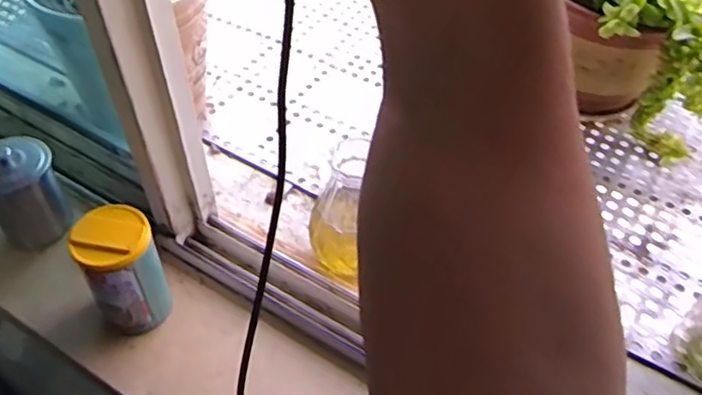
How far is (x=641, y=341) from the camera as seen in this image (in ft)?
2.165

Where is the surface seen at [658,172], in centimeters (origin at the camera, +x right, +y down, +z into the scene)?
(41.1, -3.3, 83.8)

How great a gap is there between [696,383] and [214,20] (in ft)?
2.762

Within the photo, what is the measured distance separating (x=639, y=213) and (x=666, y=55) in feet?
0.649

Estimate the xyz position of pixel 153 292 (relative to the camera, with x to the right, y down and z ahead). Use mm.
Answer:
(-181, 87, 567)

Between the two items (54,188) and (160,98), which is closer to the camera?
(160,98)

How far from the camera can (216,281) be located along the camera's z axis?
0.634 metres

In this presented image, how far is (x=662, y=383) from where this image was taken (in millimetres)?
623

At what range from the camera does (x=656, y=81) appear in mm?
748

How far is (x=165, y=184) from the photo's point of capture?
59.6 centimetres

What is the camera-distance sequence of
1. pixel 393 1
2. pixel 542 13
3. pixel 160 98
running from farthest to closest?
1. pixel 160 98
2. pixel 393 1
3. pixel 542 13

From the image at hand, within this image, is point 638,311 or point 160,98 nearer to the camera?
point 160,98

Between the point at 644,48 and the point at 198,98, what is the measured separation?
0.571 metres

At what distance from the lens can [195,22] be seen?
747 millimetres

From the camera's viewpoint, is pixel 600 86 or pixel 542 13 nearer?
pixel 542 13

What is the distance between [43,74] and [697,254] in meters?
0.911

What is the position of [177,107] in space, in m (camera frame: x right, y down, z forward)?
(-0.156, -0.080, 0.556)

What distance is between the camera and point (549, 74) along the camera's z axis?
198mm

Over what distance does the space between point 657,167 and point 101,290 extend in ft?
2.325

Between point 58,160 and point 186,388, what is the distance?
1.154 ft

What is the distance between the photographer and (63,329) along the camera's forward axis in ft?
1.931

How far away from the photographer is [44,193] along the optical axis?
618 millimetres

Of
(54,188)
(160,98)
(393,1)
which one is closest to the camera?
(393,1)
